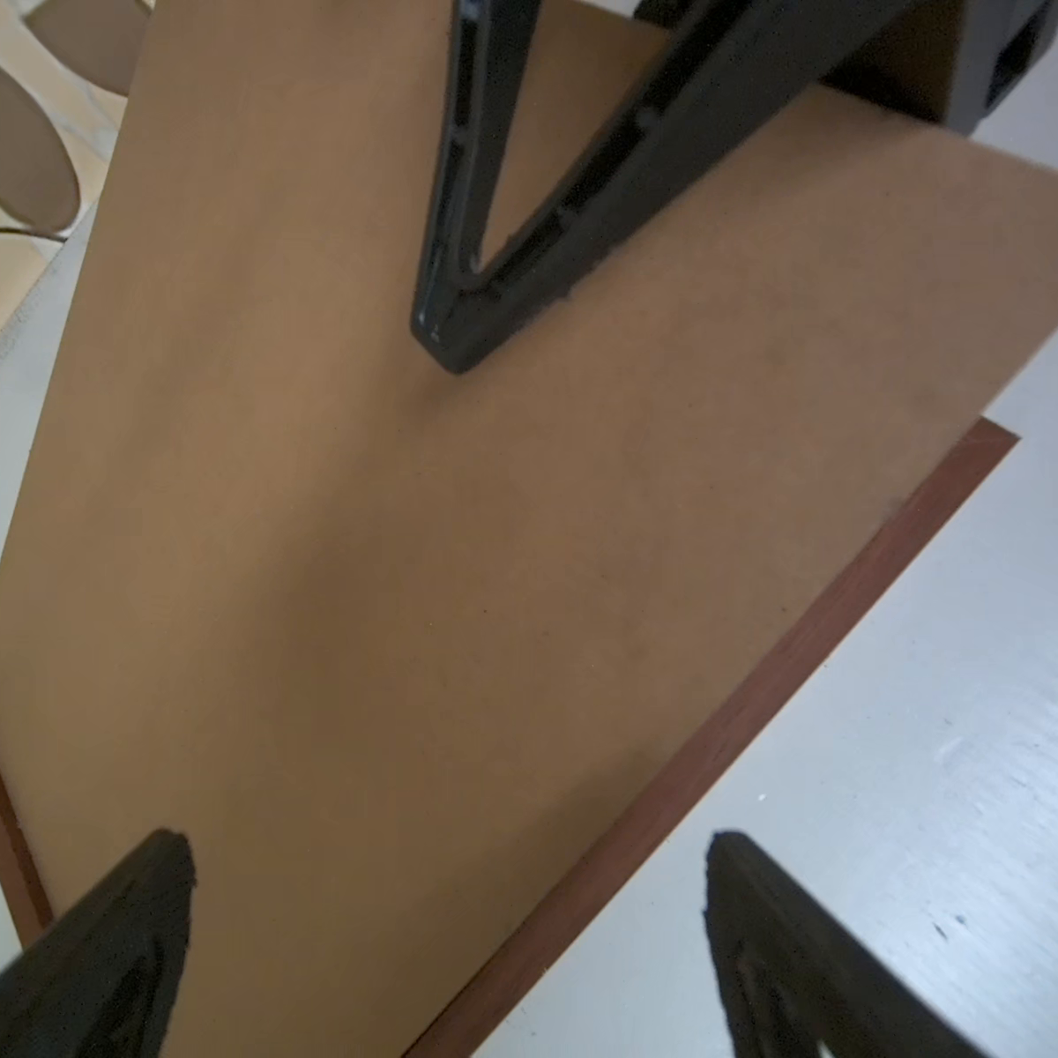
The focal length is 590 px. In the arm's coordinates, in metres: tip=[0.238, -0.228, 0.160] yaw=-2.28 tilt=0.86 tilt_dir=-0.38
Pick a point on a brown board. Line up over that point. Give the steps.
Brown board: at (378, 607)
Where the gripper would land: (496, 843)
Error right in the picture ≈ -0.027 m
Error up in the picture ≈ 0.047 m
Picture right, in the arm's axes = (cos(yaw), sin(yaw)) = (cos(-2.28), sin(-2.28)) = (-0.651, -0.759)
Picture up, in the arm's axes = (-sin(yaw), cos(yaw)) = (0.759, -0.651)
Move = error right · picture right + error up · picture up = -0.027 · (-0.651, -0.759) + 0.047 · (0.759, -0.651) = (0.053, -0.010) m
Goal = tip + move = (0.238, -0.228) + (0.053, -0.010) = (0.291, -0.238) m
Length of the move = √(0.053² + (-0.010)²) = 0.054 m
Lined up before moving (within 0.02 m)? 0.054 ≥ 0.02, so no
